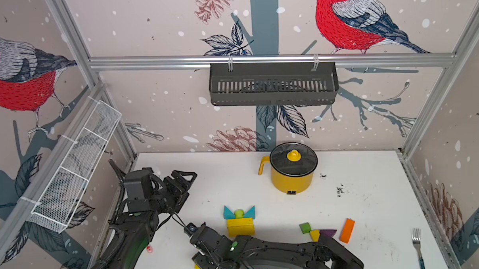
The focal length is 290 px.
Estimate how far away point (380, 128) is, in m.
1.191
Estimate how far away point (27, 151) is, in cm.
73.4
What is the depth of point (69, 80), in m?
0.883
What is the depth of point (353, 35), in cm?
91.1
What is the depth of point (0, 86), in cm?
65.8
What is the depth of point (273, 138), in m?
1.225
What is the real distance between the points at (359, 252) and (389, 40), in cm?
69.5
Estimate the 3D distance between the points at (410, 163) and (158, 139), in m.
1.087
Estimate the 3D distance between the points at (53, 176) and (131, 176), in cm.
20.8
